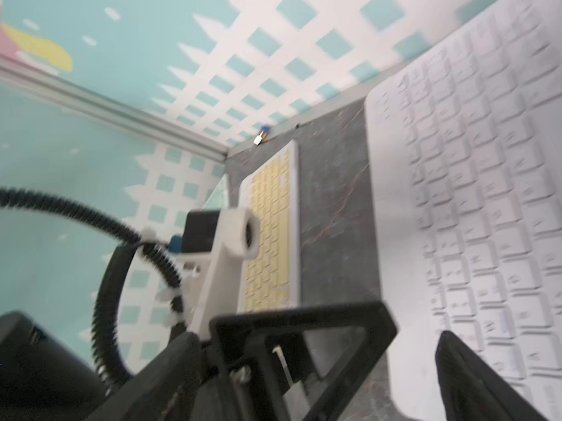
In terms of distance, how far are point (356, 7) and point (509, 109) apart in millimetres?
155

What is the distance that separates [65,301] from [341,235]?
0.502 m

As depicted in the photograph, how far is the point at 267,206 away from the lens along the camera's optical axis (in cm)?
38.3

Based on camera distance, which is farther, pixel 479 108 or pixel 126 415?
pixel 479 108

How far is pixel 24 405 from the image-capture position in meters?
0.139

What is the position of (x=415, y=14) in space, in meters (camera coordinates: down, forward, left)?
(-0.161, 0.221, -0.119)

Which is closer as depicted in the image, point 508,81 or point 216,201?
point 508,81

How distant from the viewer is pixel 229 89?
1.363ft

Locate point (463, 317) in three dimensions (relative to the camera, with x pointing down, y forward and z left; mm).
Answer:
(60, 155, -111)

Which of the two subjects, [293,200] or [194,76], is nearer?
[293,200]

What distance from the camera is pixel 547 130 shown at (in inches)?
5.44

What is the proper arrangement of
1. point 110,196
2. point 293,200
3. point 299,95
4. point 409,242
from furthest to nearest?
point 110,196, point 299,95, point 293,200, point 409,242

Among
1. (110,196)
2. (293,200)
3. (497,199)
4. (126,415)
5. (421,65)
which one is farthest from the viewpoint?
(110,196)

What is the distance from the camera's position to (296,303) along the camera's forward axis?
288mm

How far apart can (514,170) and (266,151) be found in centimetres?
33.9

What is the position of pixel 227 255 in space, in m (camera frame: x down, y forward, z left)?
(0.028, 0.195, 0.034)

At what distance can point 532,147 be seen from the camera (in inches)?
5.63

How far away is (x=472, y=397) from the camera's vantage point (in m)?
0.068

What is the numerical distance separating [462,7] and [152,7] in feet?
0.998

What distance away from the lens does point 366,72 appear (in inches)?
11.86

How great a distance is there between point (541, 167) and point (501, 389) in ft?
0.452

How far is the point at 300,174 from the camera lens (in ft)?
1.119

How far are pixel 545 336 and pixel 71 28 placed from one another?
0.537 metres
